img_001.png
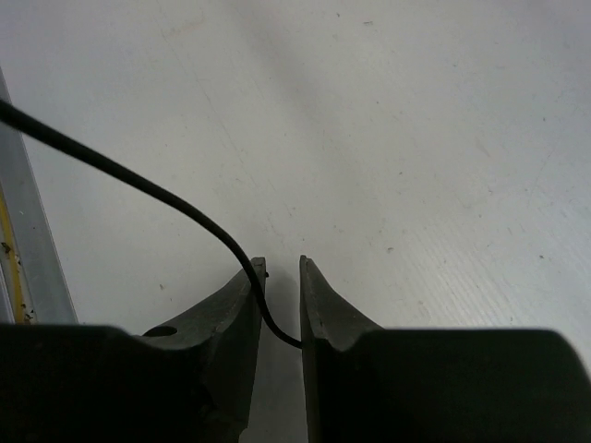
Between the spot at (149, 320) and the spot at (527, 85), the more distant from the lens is the spot at (527, 85).
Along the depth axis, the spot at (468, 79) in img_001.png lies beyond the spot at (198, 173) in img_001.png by 2.9 centimeters.
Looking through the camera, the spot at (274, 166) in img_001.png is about 18.1 centimeters away.
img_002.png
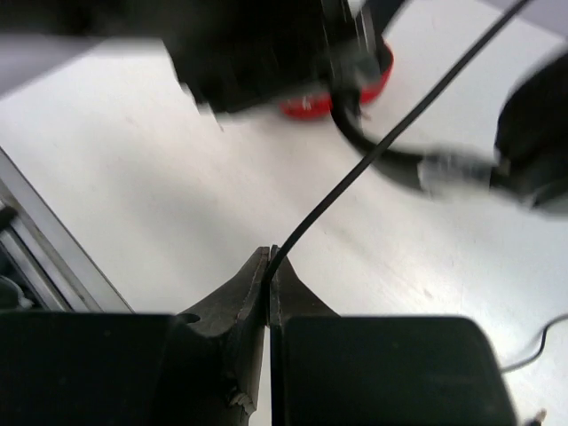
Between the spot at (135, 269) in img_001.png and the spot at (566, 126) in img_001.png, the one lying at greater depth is the spot at (566, 126) in img_001.png.
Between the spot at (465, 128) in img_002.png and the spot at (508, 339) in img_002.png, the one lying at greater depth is the spot at (465, 128) in img_002.png.
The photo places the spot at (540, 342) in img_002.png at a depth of 31.8 centimeters.
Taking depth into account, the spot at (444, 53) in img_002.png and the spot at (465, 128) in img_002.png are 14.8 centimeters apart.
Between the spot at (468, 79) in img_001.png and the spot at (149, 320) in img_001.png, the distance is 21.2 centimeters.
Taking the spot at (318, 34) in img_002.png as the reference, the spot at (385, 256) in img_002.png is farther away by 25.3 centimeters.
